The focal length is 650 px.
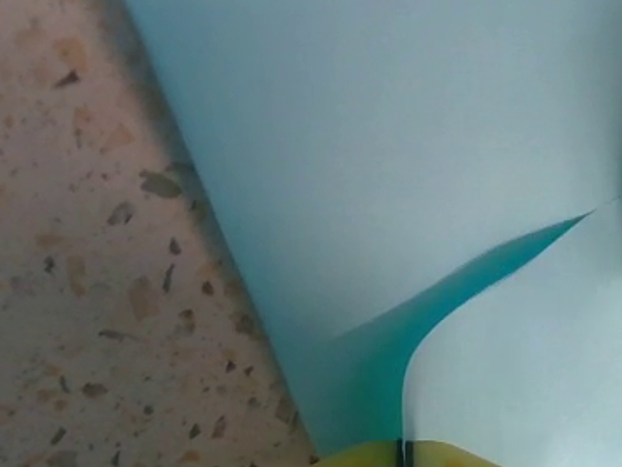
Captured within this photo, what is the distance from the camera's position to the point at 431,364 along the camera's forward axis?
98 millimetres

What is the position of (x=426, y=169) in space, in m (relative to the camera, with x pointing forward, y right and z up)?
(0.092, 0.017, 0.009)

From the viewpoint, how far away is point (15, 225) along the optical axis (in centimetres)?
8.3

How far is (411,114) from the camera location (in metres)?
0.091

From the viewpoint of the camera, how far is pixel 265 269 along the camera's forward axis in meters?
0.090

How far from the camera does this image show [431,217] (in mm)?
94

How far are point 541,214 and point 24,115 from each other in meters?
0.072

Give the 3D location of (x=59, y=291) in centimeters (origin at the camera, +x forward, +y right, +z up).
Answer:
(8.5, -3.1, -0.7)

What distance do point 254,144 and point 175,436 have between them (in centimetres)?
4.1

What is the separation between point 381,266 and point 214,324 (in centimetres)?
2.4

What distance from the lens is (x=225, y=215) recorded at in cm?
8.7

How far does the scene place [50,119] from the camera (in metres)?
0.081

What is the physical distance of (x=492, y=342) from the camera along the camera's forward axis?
99 mm

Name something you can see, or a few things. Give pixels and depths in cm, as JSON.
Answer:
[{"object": "paper", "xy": [431, 57], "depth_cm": 9.0}]

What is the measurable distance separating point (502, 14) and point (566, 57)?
0.013 m
